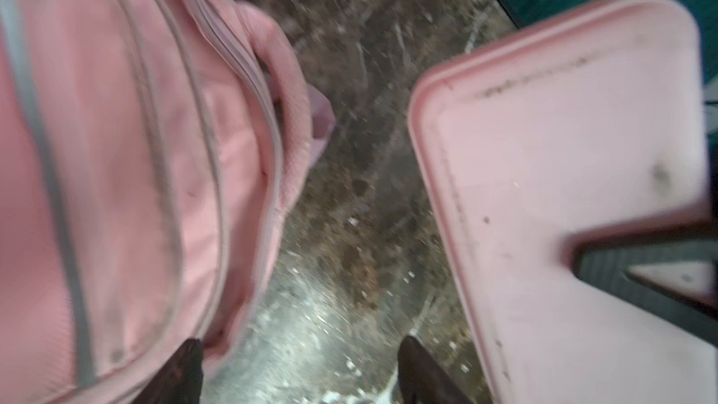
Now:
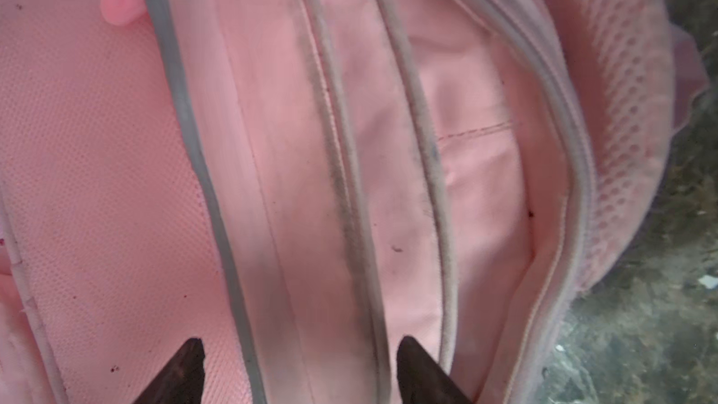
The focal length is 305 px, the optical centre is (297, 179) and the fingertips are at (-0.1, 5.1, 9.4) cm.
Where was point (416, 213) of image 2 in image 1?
[201, 169]
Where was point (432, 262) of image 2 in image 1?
[211, 199]
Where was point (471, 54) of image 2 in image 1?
[231, 86]
